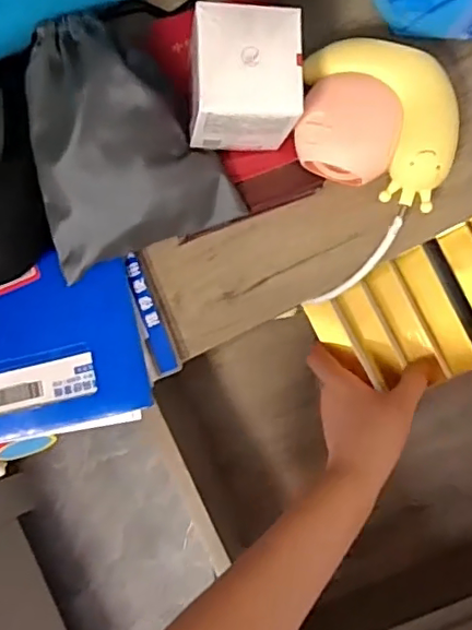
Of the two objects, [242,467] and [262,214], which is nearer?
[262,214]

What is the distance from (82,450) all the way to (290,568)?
3.037ft

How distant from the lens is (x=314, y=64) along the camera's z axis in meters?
0.425

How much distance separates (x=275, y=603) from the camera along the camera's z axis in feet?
1.300

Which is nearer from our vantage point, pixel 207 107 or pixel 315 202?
pixel 207 107

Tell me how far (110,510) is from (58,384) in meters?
0.866

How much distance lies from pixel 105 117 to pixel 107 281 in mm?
127

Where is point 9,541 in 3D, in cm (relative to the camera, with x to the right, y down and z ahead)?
(-42.2, 42.1, 114.3)

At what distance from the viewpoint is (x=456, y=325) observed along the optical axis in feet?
1.557

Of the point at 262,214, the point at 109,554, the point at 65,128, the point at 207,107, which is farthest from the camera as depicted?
the point at 109,554

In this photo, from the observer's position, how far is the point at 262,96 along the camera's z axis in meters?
0.388

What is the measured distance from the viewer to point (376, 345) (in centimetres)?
49.7

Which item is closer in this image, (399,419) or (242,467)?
(399,419)

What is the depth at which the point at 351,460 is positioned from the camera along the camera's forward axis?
438 millimetres

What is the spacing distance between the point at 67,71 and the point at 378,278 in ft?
0.901

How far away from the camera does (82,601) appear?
120.2 centimetres

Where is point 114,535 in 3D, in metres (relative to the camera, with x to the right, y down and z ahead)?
(-0.242, 0.438, 1.214)

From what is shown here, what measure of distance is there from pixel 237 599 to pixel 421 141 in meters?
0.327

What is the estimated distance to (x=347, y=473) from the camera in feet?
1.415

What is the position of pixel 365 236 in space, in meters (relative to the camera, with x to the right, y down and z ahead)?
(0.094, -0.057, 0.446)

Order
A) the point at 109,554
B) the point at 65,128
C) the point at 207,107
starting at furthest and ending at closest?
the point at 109,554
the point at 65,128
the point at 207,107

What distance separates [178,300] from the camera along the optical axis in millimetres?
483

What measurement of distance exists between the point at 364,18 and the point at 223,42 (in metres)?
0.132
